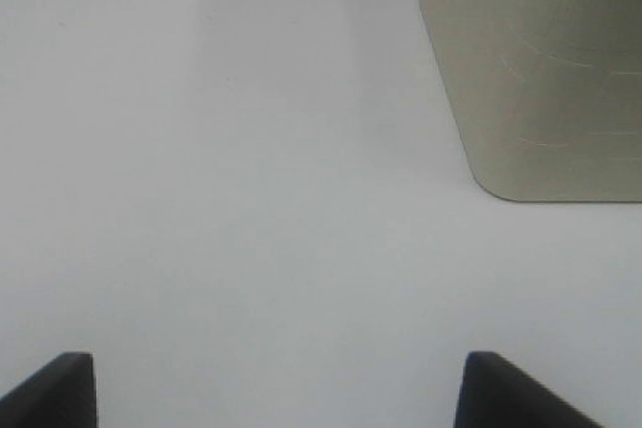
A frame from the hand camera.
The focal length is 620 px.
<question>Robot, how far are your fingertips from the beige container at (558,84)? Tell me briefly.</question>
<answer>The beige container at (558,84) sits 33.0 cm from the gripper's fingertips.</answer>
